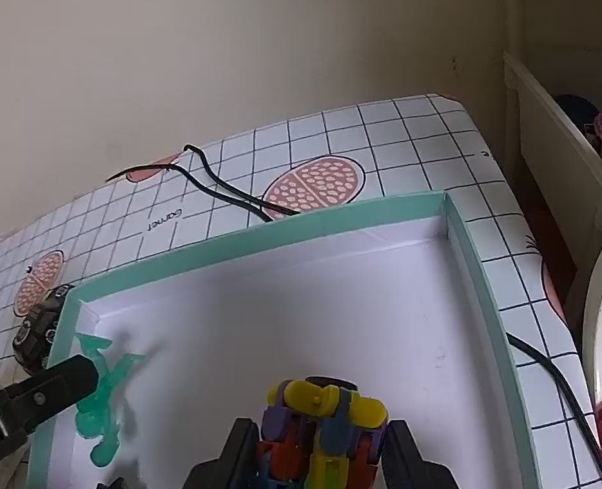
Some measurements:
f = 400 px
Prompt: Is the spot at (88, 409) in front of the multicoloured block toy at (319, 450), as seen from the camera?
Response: no

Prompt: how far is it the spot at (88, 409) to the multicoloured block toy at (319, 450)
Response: approximately 126 mm

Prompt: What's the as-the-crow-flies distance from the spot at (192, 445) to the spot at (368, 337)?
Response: approximately 91 mm

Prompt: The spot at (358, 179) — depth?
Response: approximately 237 mm

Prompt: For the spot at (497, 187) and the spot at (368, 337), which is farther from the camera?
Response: the spot at (497, 187)

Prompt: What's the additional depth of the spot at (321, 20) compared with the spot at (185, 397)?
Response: approximately 125 mm

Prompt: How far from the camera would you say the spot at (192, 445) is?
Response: approximately 152 mm

